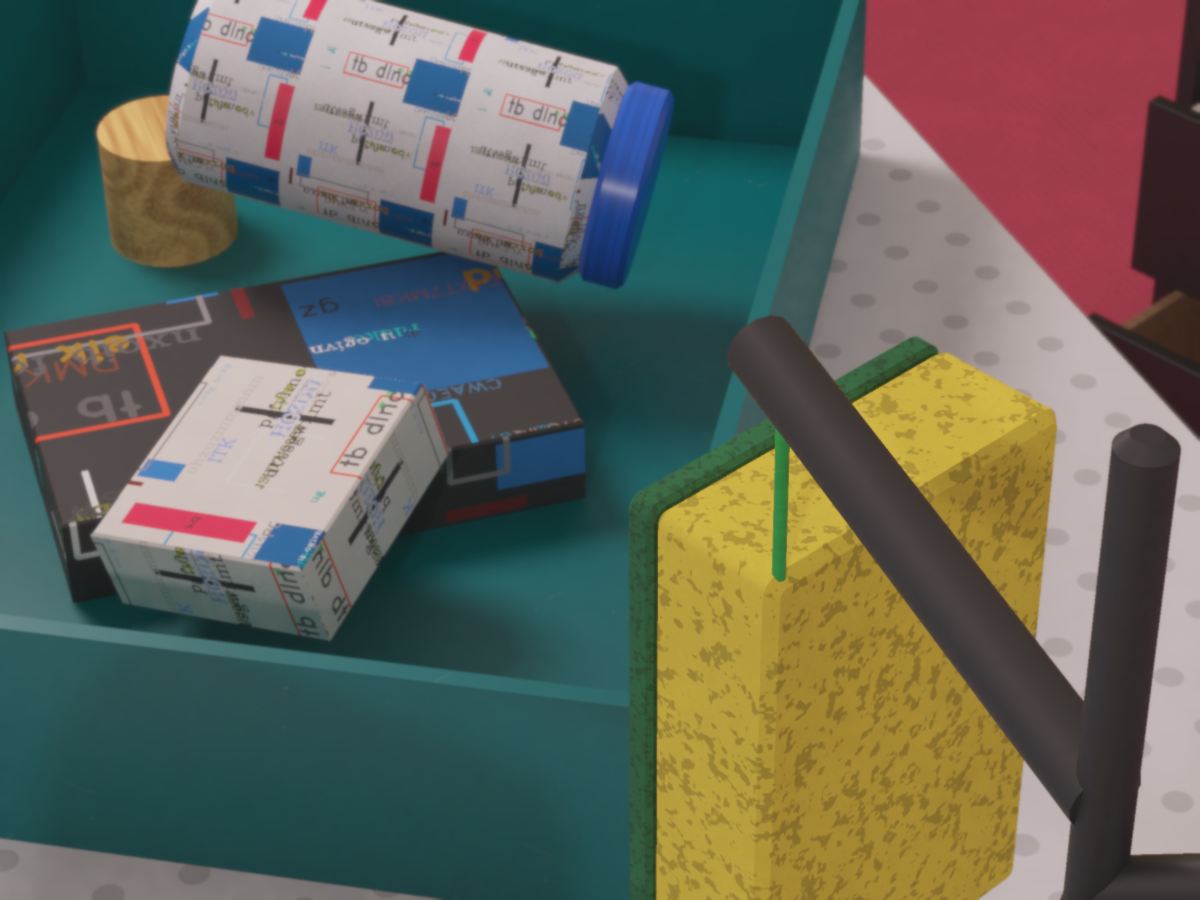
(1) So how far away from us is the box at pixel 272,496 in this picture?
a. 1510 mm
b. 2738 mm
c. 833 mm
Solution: c
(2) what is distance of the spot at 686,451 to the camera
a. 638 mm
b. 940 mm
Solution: b
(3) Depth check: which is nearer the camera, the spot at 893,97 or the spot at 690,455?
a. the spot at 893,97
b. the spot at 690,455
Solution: b
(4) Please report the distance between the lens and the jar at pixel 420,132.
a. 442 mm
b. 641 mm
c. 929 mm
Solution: c
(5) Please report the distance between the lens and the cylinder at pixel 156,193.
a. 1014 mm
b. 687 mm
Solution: a
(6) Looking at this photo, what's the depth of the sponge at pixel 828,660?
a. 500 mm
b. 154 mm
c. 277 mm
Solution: a
